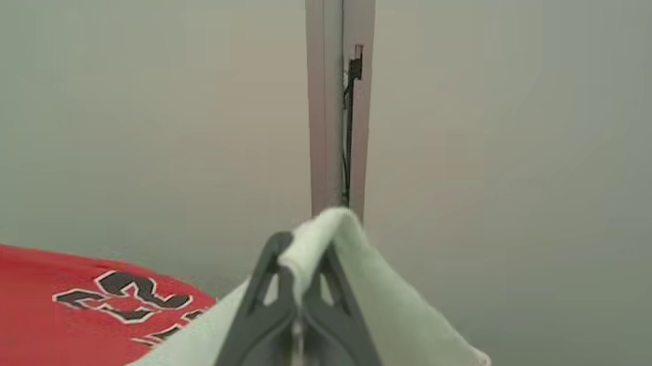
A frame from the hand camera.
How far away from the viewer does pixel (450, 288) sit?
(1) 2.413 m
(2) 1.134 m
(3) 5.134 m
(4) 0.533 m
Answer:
(4)
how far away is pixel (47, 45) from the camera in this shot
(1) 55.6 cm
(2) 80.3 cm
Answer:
(1)
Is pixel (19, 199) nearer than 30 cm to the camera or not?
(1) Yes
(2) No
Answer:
(2)
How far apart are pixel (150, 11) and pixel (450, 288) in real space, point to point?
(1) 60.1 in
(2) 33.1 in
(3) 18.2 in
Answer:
(3)
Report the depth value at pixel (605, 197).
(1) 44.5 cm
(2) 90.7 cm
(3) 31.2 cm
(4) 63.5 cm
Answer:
(1)
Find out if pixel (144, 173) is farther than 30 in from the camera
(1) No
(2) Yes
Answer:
(1)
